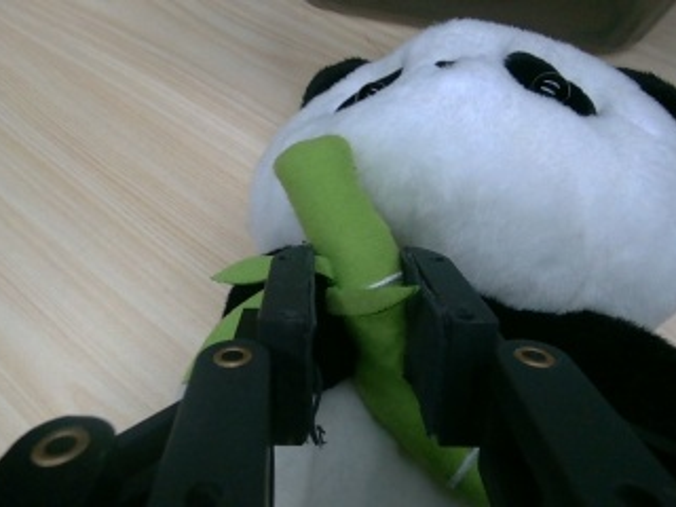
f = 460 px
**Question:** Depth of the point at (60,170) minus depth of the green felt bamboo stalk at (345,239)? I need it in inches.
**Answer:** 5.2 inches

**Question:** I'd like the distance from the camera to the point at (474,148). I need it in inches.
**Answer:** 4.9 inches

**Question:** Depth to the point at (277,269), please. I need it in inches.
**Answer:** 3.6 inches

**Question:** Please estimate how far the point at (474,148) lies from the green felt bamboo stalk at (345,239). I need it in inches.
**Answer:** 2.0 inches

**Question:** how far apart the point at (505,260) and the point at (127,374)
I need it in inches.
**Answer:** 6.4 inches

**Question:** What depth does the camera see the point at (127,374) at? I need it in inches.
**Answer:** 7.7 inches

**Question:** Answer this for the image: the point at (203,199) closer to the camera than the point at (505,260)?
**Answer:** no

